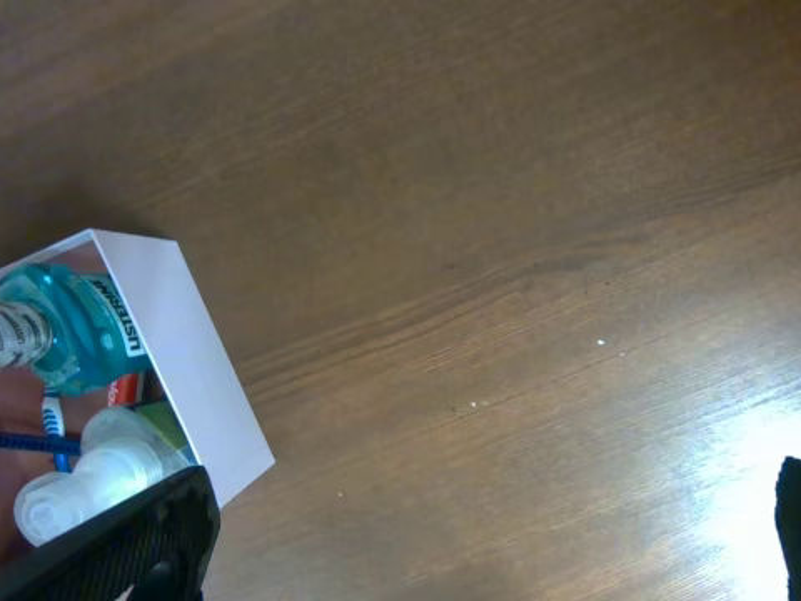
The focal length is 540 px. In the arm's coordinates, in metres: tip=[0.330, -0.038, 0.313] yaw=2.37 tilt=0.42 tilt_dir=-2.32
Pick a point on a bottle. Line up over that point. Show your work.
Bottle: at (55, 328)
Where the gripper would land: (482, 341)
Offset right in the picture ≈ -0.226 m
Offset up in the picture ≈ 0.017 m
Picture right, in the arm's axes = (cos(yaw), sin(yaw)) = (cos(2.37), sin(2.37)) = (-0.717, 0.697)
Picture up, in the arm's axes = (-sin(yaw), cos(yaw)) = (-0.697, -0.717)
Move = offset right × picture right + offset up × picture up = -0.226 × (-0.717, 0.697) + 0.017 × (-0.697, -0.717) = (0.150, -0.170) m
Goal = tip + move = (0.330, -0.038) + (0.150, -0.170) = (0.480, -0.208) m
Distance to move = √(0.150² + (-0.170)²) = 0.227 m
Lined up already (within 0.02 m)? 0.227 ≥ 0.02, so no
